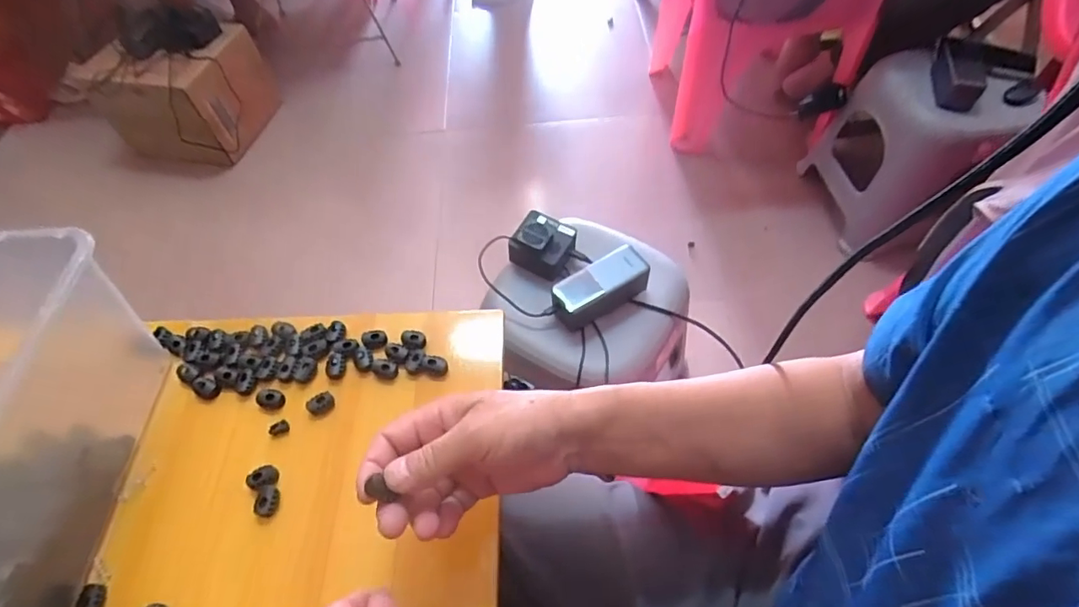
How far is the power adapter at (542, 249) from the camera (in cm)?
75.5
